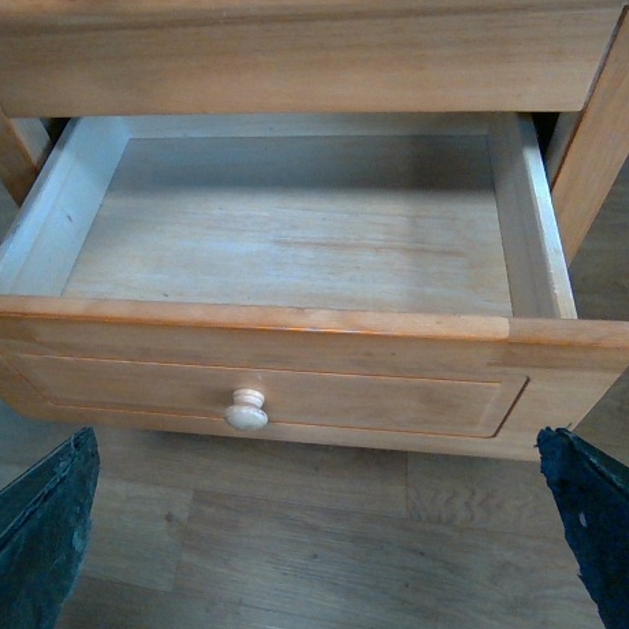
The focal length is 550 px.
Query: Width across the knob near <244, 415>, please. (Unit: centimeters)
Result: Around 2.0 centimeters, I'd say.
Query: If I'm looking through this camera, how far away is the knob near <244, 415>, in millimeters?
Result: Maybe 303 millimeters.
